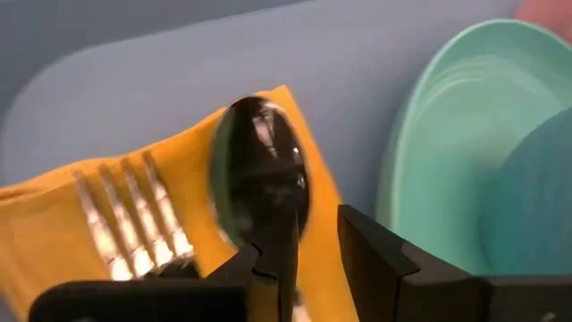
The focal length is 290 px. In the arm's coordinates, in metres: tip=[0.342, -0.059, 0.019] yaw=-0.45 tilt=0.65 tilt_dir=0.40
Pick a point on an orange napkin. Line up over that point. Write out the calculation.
Orange napkin: at (45, 241)
Where the gripper would land: (308, 214)
Error right in the picture ≈ -0.085 m
Error up in the picture ≈ -0.006 m
Picture right, in the arm's axes = (cos(yaw), sin(yaw)) = (cos(-0.45), sin(-0.45)) = (0.900, -0.435)
Picture up, in the arm's axes = (-sin(yaw), cos(yaw)) = (0.435, 0.900)
Move = error right * picture right + error up * picture up = -0.085 * (0.900, -0.435) + (-0.006) * (0.435, 0.900) = (-0.079, 0.032) m
Goal = tip + move = (0.342, -0.059) + (-0.079, 0.032) = (0.263, -0.027) m
Distance to move = sqrt((-0.079)^2 + 0.032^2) = 0.085 m
Lined up before moving (within 0.02 m)? 0.085 >= 0.02, so no
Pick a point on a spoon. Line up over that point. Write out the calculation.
Spoon: at (259, 182)
Where the gripper would land: (308, 214)
Error right in the picture ≈ -0.021 m
Error up in the picture ≈ 0.012 m
Picture right, in the arm's axes = (cos(yaw), sin(yaw)) = (cos(-0.45), sin(-0.45)) = (0.900, -0.435)
Picture up, in the arm's axes = (-sin(yaw), cos(yaw)) = (0.435, 0.900)
Move = error right * picture right + error up * picture up = -0.021 * (0.900, -0.435) + 0.012 * (0.435, 0.900) = (-0.014, 0.020) m
Goal = tip + move = (0.342, -0.059) + (-0.014, 0.020) = (0.328, -0.039) m
Distance to move = sqrt((-0.014)^2 + 0.020^2) = 0.024 m
Lined up before moving (within 0.02 m)? 0.024 >= 0.02, so no
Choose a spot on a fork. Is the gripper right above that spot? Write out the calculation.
Fork: at (134, 219)
Where the gripper would land: (308, 214)
Error right in the picture ≈ -0.061 m
Error up in the picture ≈ -0.001 m
Picture right, in the arm's axes = (cos(yaw), sin(yaw)) = (cos(-0.45), sin(-0.45)) = (0.900, -0.435)
Picture up, in the arm's axes = (-sin(yaw), cos(yaw)) = (0.435, 0.900)
Move = error right * picture right + error up * picture up = -0.061 * (0.900, -0.435) + (-0.001) * (0.435, 0.900) = (-0.055, 0.026) m
Goal = tip + move = (0.342, -0.059) + (-0.055, 0.026) = (0.287, -0.033) m
Distance to move = sqrt((-0.055)^2 + 0.026^2) = 0.061 m
Lined up (within 0.02 m)? 0.061 >= 0.02, so no
